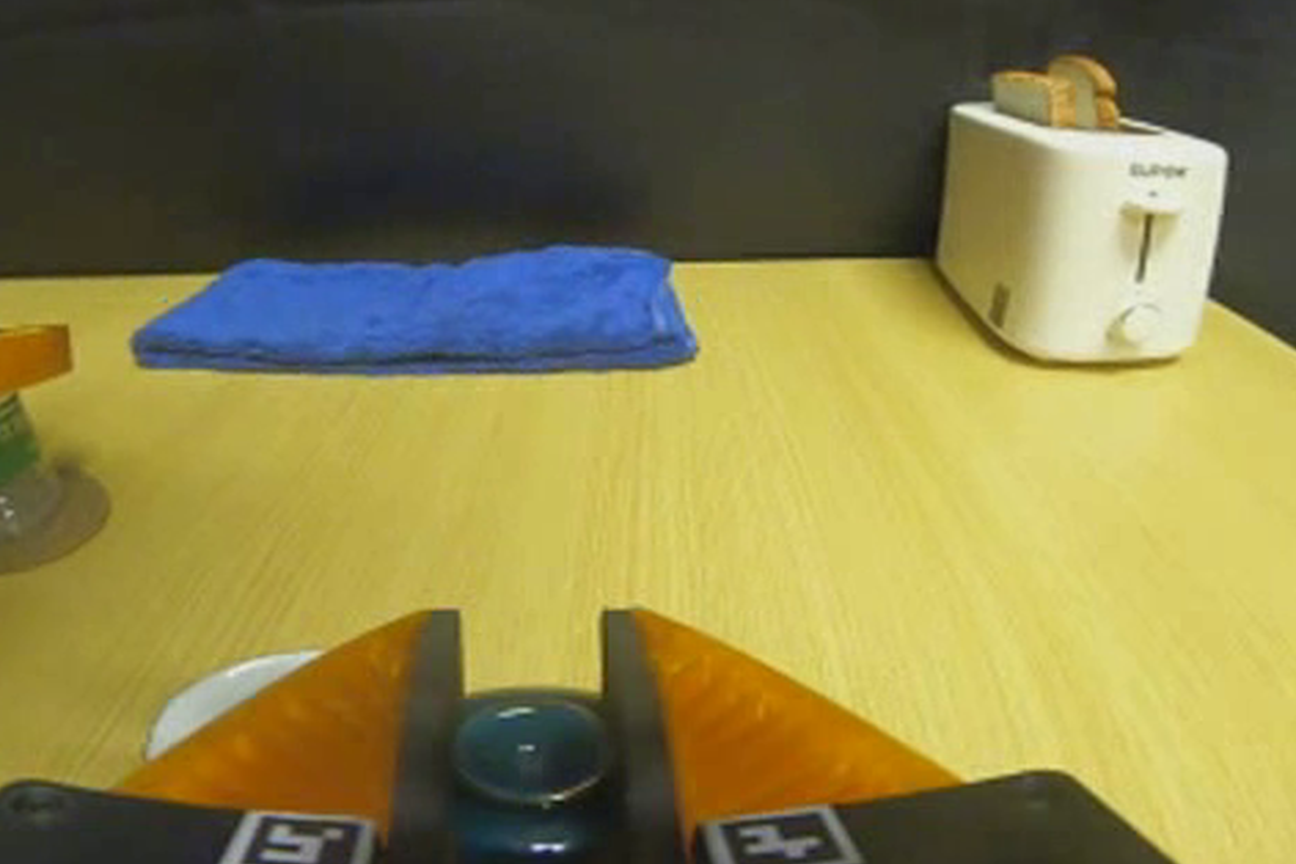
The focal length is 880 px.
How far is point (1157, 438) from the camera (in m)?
0.378
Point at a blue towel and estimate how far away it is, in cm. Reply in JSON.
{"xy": [576, 304], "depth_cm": 59.2}
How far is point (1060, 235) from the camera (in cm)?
43.8
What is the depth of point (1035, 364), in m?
0.485
